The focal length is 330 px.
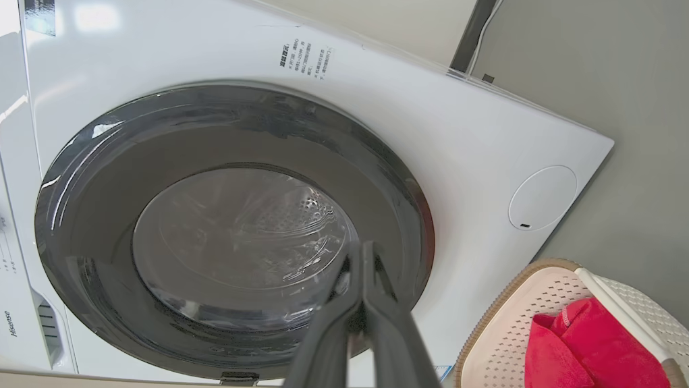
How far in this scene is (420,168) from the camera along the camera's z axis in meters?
0.393

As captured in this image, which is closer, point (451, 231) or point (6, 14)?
point (6, 14)

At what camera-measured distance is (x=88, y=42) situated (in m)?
0.304

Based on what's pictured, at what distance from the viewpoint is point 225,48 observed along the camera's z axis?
31.5 centimetres

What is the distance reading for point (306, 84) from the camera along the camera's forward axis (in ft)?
1.108

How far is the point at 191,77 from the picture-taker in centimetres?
32.5

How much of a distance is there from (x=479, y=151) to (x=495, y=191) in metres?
0.067

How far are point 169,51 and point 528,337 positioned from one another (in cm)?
54.3

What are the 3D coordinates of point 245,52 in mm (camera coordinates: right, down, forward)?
(-93, -134, 318)

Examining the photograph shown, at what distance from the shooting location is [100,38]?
30.3cm

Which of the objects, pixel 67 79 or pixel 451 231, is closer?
pixel 67 79

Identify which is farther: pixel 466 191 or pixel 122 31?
pixel 466 191

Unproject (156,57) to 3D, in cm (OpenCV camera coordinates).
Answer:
(-17.6, -12.8, 31.4)

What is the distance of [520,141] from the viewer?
386mm

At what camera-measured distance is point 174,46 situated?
0.310 m

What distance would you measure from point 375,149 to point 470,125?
0.120 m

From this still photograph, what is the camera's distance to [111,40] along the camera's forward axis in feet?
0.997

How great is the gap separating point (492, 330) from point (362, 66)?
0.381 meters

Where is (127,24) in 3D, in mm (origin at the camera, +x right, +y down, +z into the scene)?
(-194, -152, 299)

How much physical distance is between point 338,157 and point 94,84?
9.69 inches

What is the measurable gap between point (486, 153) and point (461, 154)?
0.031 meters
